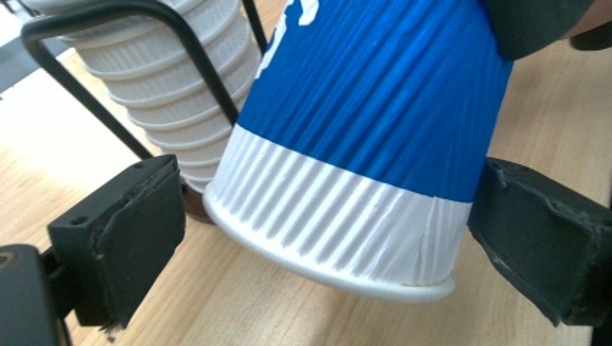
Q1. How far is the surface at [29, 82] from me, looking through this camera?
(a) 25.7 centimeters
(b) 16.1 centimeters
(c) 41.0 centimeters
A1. (c)

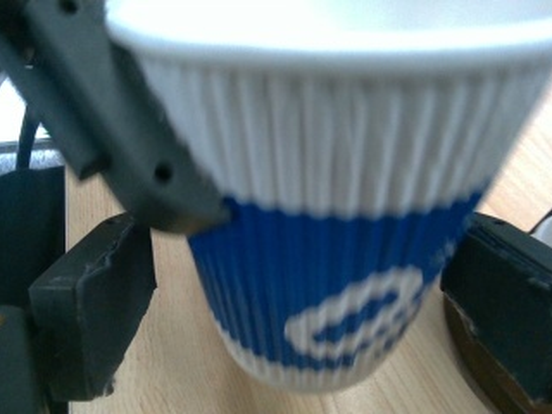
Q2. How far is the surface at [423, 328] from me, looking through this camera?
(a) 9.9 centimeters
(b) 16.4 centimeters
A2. (b)

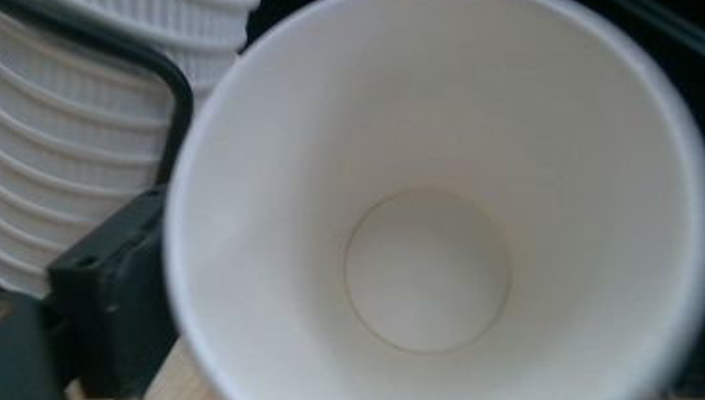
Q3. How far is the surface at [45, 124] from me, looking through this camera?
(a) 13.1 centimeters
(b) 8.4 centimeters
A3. (a)

